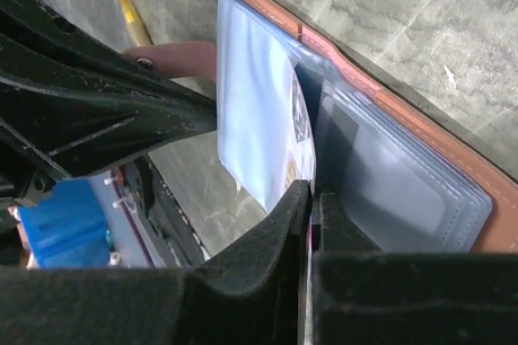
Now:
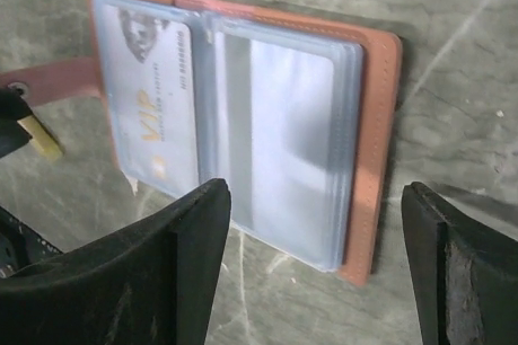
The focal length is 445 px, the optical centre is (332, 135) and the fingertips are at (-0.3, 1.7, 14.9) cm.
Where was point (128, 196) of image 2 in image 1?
[232, 190]
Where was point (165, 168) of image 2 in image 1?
[264, 189]
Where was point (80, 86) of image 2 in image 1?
[201, 69]
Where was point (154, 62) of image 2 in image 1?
[266, 85]
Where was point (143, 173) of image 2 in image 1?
[244, 182]
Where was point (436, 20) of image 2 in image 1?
out of view
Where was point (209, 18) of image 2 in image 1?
[328, 72]
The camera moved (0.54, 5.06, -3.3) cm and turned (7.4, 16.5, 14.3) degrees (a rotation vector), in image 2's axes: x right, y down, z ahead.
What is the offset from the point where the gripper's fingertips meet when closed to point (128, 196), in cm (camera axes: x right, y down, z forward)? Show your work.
Match in image 1: (232, 190)
Lens distortion: small
Without the rotation = (232, 190) rotated by (-7.4, -16.5, -14.3) degrees = (107, 303)
Disparity in y = 303 - 196 = 107 px
Pixels from centre = 303 - 135 = 168 px
Depth = (focal length * move down - pixels from centre * move ahead) / disparity = (445 * 5.06 - 168 * (-3.3)) / 107 = (2251.7 - (-554.4)) / 107 = 2806.1 / 107 = 26.2 cm
Right of the camera = (x - centre x) * depth / focal length = (128 - 332) * 26.2 / 445 = -12.0 cm
Down from the camera = (y - centre y) * depth / focal length = (196 - 135) * 26.2 / 445 = 3.6 cm
From the fingertips = (right, down, depth) - fingertips = (-12.0, 3.6, 26.2) - (-0.3, 1.7, 14.9) = (-11.7, 1.9, 11.3) cm
Between the fingers? no
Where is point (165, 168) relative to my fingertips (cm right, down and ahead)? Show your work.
Match in image 1: (264, 189)
Lens distortion: small
Without the rotation = (264, 189) rotated by (-7.4, -16.5, -14.3) degrees = (146, 290)
Disparity in y = 290 - 168 = 122 px
Pixels from centre = 290 - 135 = 155 px
Depth = (focal length * move down - pixels from centre * move ahead) / disparity = (445 * 5.06 - 155 * (-3.3)) / 122 = (2251.7 - (-511.5)) / 122 = 2763.2 / 122 = 22.6 cm
Right of the camera = (x - centre x) * depth / focal length = (165 - 332) * 22.6 / 445 = -8.5 cm
Down from the camera = (y - centre y) * depth / focal length = (168 - 135) * 22.6 / 445 = 1.7 cm
From the fingertips = (right, down, depth) - fingertips = (-8.5, 1.7, 22.6) - (-0.3, 1.7, 14.9) = (-8.2, 0.0, 7.7) cm
Between the fingers? no
